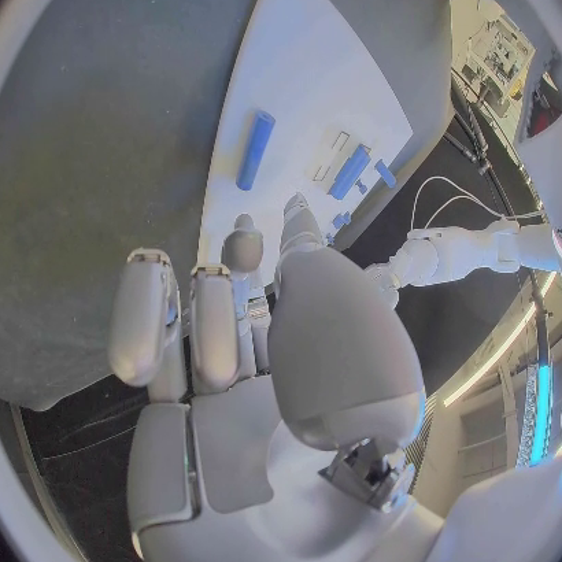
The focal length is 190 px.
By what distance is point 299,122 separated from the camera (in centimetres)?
13.0

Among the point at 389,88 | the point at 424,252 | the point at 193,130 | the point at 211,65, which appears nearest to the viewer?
the point at 211,65

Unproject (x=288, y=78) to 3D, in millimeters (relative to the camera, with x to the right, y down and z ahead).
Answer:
(4, -108, 94)

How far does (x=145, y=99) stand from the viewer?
0.060 metres

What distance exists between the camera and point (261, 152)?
0.114 meters

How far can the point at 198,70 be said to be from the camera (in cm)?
6.5

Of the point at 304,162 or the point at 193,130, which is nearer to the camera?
the point at 193,130

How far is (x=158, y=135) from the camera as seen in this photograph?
7.9 cm

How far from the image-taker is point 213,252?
20.0 centimetres

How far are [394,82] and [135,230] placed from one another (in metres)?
0.295

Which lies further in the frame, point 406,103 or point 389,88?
point 406,103

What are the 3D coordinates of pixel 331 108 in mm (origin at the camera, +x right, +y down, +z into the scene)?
(45, -124, 134)

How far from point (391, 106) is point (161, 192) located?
0.278m

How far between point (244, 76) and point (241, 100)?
1.3 cm

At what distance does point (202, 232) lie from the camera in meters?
0.163

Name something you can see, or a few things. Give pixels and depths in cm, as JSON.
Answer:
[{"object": "bar", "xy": [254, 150], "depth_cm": 11.1}]

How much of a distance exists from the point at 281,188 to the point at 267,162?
41 mm

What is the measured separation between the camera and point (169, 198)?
0.117 m
